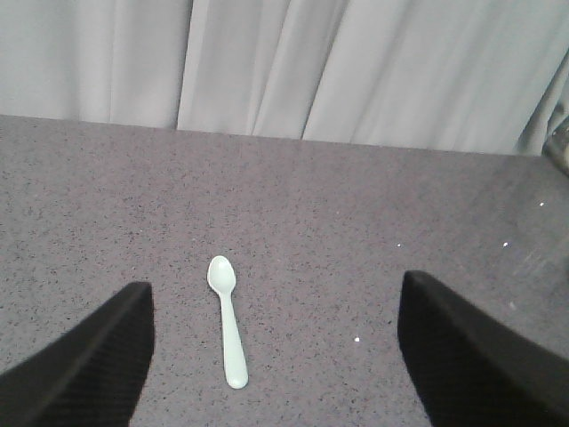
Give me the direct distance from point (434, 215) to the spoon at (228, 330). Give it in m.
0.409 m.
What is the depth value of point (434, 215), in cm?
71.6 cm.
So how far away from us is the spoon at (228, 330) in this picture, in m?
0.468 m.
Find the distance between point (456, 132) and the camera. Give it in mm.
885 mm.
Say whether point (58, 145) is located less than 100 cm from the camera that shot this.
Yes.
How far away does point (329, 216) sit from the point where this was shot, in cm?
65.6 cm.
